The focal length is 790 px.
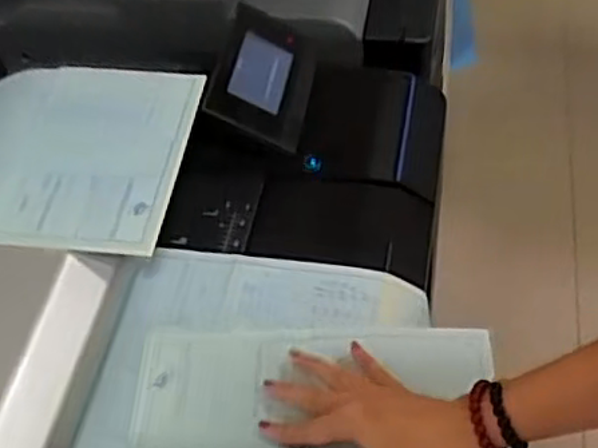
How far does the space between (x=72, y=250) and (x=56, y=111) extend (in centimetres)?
17.1

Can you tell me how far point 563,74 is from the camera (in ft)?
7.035

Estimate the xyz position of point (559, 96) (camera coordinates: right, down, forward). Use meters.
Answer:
(0.701, -0.340, 2.099)

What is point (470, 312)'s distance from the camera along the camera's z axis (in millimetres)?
1956

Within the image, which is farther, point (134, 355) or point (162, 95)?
point (162, 95)

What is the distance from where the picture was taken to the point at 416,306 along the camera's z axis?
70.9 cm

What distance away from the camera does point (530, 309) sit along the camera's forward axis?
6.349 feet

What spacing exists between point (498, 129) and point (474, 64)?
20.6 centimetres

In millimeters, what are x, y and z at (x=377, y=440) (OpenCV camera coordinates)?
(57, 155, 558)

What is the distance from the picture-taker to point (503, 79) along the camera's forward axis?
211.0cm

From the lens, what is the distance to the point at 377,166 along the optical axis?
869 mm

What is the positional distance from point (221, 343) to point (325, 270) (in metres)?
0.114

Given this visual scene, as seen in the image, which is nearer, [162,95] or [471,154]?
[162,95]

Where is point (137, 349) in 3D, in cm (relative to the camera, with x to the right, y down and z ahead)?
(-14.0, 11.0, 70.3)

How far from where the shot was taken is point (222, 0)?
3.375 feet

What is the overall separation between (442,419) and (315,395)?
0.114 meters

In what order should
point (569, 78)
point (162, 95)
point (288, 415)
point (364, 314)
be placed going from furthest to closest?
point (569, 78)
point (162, 95)
point (364, 314)
point (288, 415)

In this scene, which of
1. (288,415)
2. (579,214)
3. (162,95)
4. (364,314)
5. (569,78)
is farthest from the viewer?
(569,78)

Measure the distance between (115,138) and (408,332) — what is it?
0.322 m

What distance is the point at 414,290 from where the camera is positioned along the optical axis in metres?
0.714

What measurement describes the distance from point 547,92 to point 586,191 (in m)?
0.325

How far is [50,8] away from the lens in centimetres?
107.1

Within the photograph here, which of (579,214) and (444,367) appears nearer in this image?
(444,367)
